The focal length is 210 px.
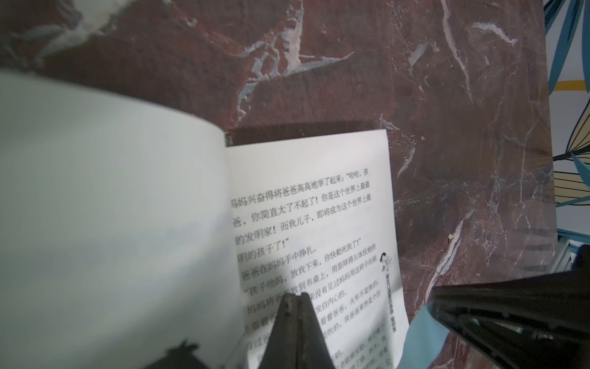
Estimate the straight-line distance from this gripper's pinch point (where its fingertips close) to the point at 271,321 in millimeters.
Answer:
17

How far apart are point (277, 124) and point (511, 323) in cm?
15.5

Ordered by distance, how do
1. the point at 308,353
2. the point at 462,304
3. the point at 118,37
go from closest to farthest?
the point at 308,353
the point at 118,37
the point at 462,304

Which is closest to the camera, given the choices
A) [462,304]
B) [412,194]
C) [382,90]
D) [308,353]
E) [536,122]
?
[308,353]

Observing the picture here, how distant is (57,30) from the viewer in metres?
0.075

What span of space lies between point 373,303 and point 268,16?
0.175m

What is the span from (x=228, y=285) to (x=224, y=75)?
0.092 m

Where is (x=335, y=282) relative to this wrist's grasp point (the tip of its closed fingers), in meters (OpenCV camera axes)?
(0.024, 0.003, 0.024)

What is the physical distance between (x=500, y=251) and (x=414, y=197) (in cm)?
20.2

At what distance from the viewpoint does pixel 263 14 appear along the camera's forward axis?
111 millimetres

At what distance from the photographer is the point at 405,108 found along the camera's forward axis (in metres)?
0.170

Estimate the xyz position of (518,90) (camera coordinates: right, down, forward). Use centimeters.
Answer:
(31.1, -12.1, 28.6)

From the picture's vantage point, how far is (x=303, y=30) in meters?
0.123

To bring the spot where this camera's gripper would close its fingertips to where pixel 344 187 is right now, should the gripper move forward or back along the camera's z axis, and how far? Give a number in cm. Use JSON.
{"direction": "forward", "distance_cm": 2.7}

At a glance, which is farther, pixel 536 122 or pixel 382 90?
pixel 536 122

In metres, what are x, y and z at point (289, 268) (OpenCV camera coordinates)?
(-0.002, 0.039, 0.102)

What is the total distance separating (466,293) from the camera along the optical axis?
4.75 inches

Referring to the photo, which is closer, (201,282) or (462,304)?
(201,282)

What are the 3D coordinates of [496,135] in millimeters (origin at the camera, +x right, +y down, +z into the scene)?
(251, -57, 255)

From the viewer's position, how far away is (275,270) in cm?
9.9

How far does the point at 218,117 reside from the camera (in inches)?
4.01

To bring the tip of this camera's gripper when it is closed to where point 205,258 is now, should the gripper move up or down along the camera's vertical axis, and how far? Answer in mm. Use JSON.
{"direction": "up", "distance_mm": 23}

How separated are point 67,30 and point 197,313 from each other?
11.0 centimetres

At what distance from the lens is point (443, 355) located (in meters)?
0.208

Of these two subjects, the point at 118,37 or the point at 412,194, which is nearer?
the point at 118,37

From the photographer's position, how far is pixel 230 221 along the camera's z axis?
89 mm

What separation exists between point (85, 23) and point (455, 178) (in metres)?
0.282
